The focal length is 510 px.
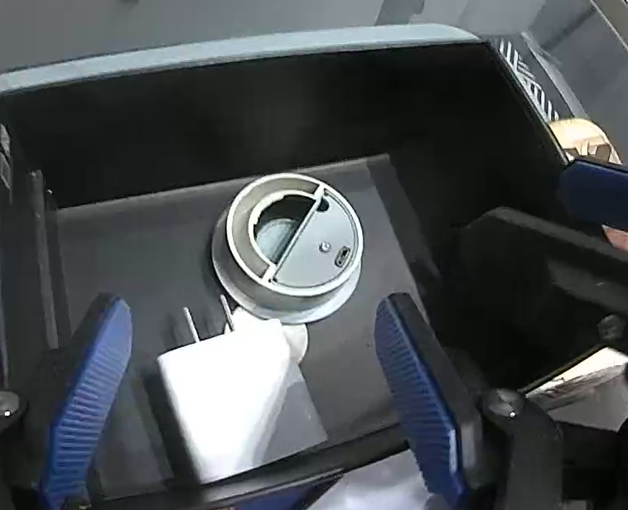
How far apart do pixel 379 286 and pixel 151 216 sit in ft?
0.301

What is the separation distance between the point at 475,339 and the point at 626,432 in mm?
118

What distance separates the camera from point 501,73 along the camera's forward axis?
0.167 meters

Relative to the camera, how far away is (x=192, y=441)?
0.136 metres

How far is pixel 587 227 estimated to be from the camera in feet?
0.489

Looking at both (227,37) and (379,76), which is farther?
(227,37)

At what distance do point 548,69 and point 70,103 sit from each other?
292mm

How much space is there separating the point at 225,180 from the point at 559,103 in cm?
21.7

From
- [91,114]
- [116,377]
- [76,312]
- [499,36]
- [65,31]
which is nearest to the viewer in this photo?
[116,377]

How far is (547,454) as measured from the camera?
2.78 inches

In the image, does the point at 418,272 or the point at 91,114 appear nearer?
the point at 91,114

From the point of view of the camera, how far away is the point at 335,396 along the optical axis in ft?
0.584

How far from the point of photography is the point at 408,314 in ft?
0.366

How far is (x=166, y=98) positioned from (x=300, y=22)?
0.152 m

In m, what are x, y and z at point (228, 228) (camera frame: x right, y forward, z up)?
(-0.029, 0.173, 0.009)

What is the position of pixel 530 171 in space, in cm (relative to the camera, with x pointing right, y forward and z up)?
(7.7, 16.6, 2.6)

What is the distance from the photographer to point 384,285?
0.199 meters

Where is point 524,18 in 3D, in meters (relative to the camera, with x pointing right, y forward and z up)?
(0.158, 0.318, 0.163)

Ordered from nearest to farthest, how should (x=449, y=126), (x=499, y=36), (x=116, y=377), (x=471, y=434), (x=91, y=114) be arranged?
(x=471, y=434), (x=116, y=377), (x=91, y=114), (x=449, y=126), (x=499, y=36)

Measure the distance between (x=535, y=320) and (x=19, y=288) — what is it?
0.394 feet

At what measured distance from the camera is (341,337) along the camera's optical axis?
0.615ft

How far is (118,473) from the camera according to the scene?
5.89 inches

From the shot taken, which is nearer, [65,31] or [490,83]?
[490,83]
